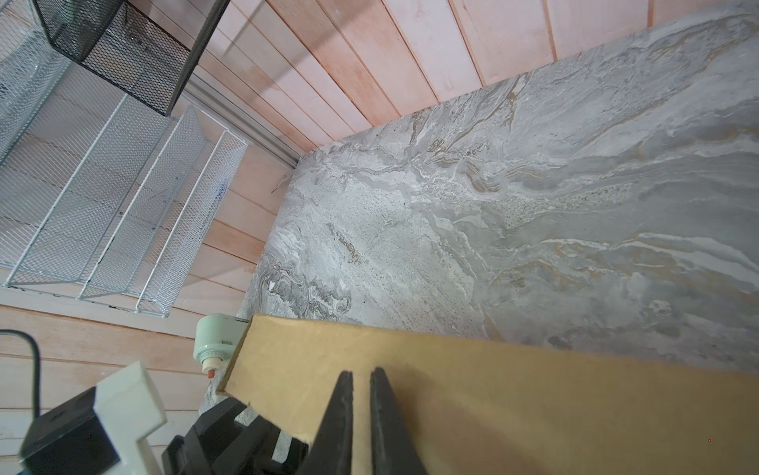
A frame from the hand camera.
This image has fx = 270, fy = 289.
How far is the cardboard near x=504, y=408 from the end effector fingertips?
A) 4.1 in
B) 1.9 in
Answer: B
